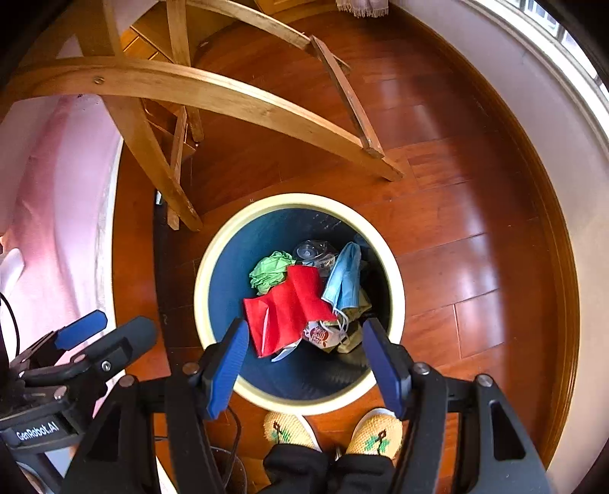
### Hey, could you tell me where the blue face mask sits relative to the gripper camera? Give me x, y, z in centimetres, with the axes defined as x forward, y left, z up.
(28.2, -4.5, -3.8)

